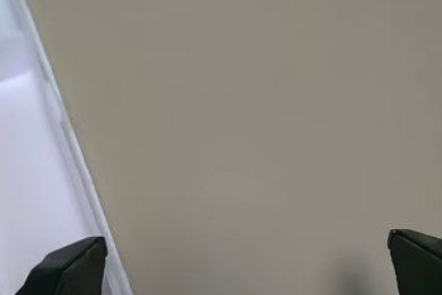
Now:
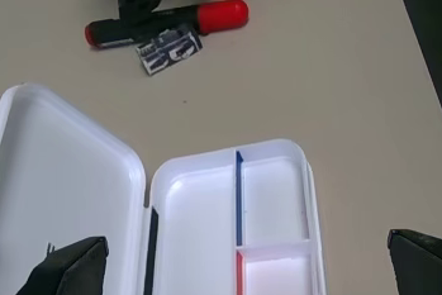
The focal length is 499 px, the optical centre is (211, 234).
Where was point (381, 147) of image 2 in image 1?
out of view
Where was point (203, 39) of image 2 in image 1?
out of view
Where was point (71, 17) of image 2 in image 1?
out of view
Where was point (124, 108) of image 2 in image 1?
out of view
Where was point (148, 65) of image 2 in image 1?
out of view
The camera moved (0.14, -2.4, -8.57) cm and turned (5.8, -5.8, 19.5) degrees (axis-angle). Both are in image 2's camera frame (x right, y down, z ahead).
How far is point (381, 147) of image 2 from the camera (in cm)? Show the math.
Match in image 1: out of view, so can't triangulate
Depth by eye ≈ 26.0 cm
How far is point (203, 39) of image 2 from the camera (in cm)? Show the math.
Match in image 1: out of view, so can't triangulate
Depth by eye ≈ 34.4 cm
